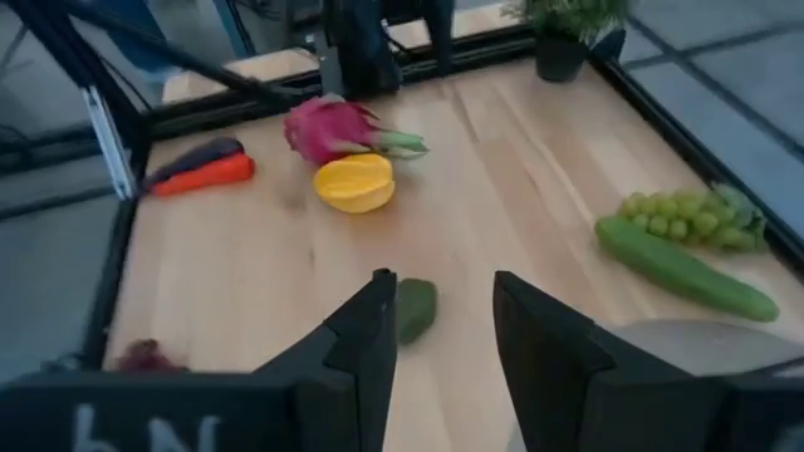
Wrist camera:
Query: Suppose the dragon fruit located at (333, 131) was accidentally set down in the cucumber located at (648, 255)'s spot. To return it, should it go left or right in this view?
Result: left
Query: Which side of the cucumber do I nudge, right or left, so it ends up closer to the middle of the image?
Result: right
